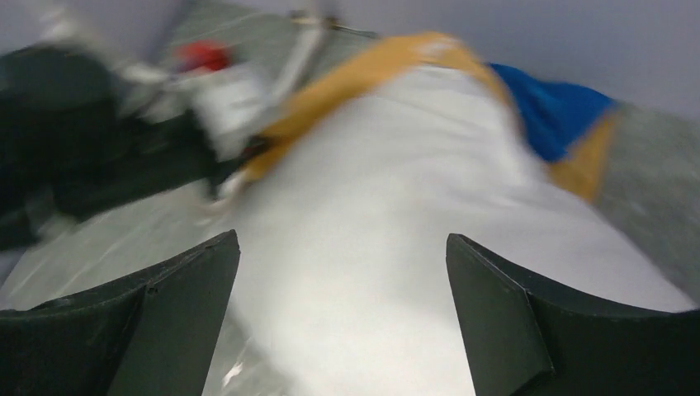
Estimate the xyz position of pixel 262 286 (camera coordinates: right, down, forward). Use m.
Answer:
(-0.079, 0.075, 0.298)

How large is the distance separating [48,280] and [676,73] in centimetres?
101.4

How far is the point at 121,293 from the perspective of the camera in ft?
0.27

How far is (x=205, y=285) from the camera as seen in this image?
116mm

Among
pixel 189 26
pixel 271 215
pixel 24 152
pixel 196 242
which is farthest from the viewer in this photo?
pixel 189 26

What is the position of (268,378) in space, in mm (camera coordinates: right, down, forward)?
(-122, 252, 493)

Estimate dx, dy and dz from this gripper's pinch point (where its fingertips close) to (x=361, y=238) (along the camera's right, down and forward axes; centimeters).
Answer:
(1.0, 1.3, 12.6)

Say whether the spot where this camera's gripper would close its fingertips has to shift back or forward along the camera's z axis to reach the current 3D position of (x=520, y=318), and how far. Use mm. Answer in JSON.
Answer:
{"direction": "back", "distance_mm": 67}

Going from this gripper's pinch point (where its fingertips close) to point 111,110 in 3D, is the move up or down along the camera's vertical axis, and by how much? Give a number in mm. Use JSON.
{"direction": "up", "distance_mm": 71}

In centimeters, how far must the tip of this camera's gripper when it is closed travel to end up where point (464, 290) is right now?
5.2

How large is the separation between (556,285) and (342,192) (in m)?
0.22

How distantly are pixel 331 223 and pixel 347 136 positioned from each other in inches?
3.25

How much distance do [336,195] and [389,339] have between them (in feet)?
0.39

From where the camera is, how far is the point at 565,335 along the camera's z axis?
0.213ft

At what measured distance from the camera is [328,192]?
0.30m

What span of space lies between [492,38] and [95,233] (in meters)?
0.75

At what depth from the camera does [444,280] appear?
251 mm

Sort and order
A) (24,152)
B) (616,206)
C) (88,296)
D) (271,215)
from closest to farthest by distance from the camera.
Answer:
(88,296) → (24,152) → (271,215) → (616,206)

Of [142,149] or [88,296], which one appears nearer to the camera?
[88,296]

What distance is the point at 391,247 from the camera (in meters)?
0.27

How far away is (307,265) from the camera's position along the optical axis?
284 mm

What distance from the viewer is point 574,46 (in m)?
0.46

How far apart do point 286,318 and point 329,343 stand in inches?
1.63

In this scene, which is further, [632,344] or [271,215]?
[271,215]

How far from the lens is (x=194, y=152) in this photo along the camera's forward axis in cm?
28.2

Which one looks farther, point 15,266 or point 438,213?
point 15,266

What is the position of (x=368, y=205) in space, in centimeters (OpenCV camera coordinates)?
(0.9, 0.7, 28.3)
